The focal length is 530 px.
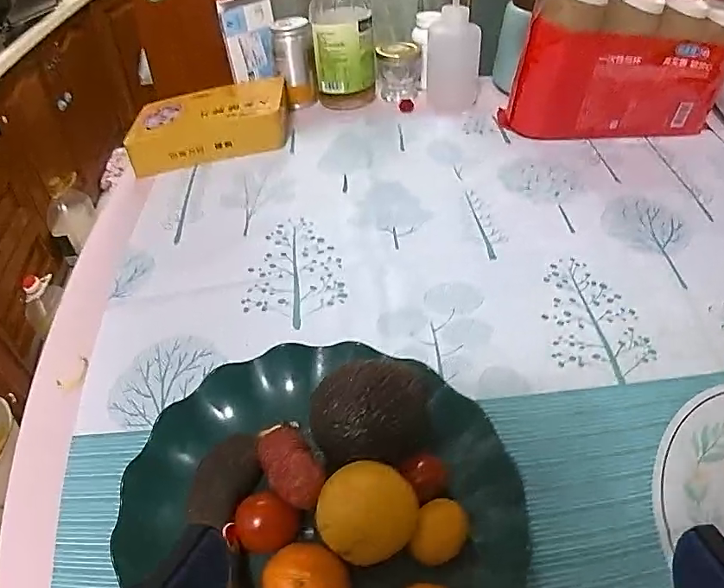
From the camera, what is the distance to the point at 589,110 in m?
0.520

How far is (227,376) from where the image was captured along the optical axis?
0.338 meters

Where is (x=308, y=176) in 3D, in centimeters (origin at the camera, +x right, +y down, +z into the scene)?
(-5.5, -11.9, 52.8)

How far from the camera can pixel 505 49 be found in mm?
605

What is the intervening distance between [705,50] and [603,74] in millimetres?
138

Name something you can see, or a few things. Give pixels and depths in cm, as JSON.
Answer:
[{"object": "dark green scalloped plate", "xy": [492, 572], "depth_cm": 24.5}, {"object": "red pack", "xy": [622, 53], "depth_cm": 45.8}, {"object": "yellow box", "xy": [207, 127], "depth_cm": 54.5}, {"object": "blackened banana", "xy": [220, 485], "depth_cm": 27.8}, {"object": "dark avocado", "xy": [369, 409], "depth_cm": 27.8}]

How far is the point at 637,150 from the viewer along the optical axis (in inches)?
21.37

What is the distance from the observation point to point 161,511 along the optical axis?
286 mm

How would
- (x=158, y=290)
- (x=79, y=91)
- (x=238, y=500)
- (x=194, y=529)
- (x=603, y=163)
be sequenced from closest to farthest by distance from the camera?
(x=194, y=529) → (x=238, y=500) → (x=158, y=290) → (x=603, y=163) → (x=79, y=91)

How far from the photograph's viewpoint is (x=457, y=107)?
1.994ft

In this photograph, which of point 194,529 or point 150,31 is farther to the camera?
point 150,31

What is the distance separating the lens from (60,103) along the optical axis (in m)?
1.539

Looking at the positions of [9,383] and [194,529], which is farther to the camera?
[9,383]

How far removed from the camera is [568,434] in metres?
0.313

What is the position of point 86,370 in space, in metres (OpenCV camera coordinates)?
(-0.225, 0.053, 0.387)

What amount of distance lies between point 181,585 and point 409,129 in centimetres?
55.6

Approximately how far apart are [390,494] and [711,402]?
0.249 metres

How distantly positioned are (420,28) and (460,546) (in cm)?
56.6
